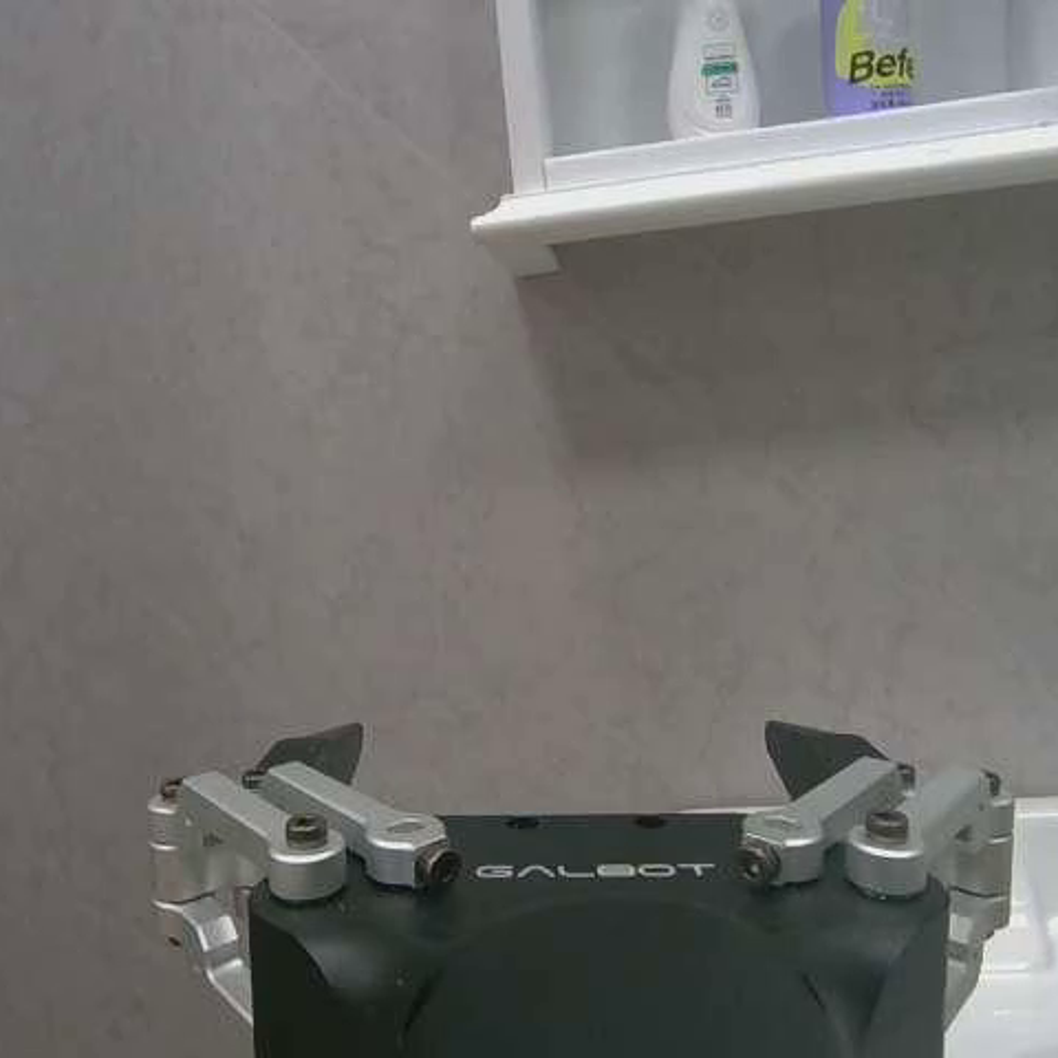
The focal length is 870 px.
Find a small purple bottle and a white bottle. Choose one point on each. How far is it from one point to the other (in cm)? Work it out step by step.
Small purple bottle: pixel (867, 54), depth: about 43.3 cm
White bottle: pixel (717, 100), depth: about 44.6 cm
Offset in the image plane: about 7.5 cm
Depth offset = 44.6 - 43.3 = 1.3 cm
Distance = sqrt(offset in the image plane^2 + depth offset^2) = sqrt(7.5^2 + 1.3^2) = 7.6 cm
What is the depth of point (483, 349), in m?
0.56
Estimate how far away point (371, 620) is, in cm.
59.8
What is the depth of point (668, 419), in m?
0.55
